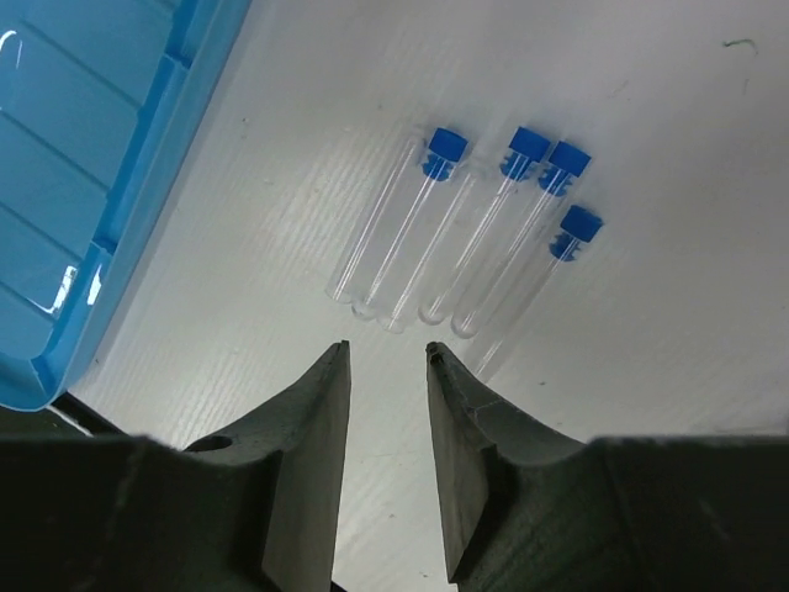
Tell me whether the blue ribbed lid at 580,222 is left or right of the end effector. The blue ribbed lid at 580,222? right.
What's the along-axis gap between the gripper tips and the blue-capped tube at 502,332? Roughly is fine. Something like 3 centimetres.
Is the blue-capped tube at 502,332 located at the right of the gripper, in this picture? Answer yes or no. Yes.
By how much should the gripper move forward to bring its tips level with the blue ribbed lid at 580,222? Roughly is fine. 5 centimetres more.
